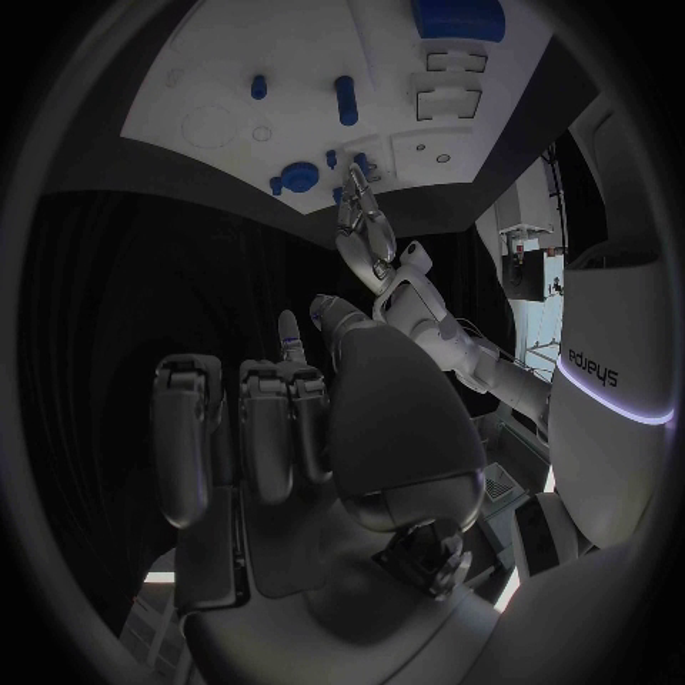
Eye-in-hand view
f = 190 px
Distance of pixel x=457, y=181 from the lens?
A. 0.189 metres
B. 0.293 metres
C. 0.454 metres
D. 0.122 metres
B. 0.293 metres
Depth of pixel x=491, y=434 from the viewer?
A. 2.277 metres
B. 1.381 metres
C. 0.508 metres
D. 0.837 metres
A. 2.277 metres
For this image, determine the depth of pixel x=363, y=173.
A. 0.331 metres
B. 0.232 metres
B. 0.232 metres
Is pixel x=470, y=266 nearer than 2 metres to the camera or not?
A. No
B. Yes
B. Yes
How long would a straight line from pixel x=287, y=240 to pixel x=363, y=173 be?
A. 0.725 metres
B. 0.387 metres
A. 0.725 metres
